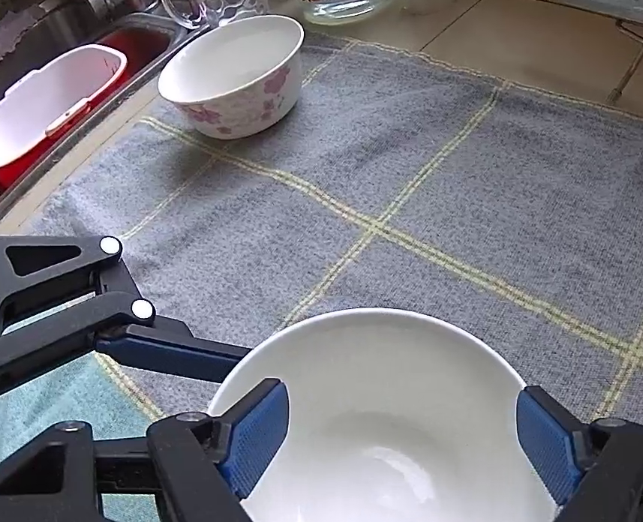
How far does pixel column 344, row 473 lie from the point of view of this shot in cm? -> approximately 15.3 centimeters
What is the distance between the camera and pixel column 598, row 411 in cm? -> approximately 20.8 centimeters
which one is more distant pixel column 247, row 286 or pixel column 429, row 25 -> pixel column 429, row 25
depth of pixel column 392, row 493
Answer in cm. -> approximately 14.9 centimeters
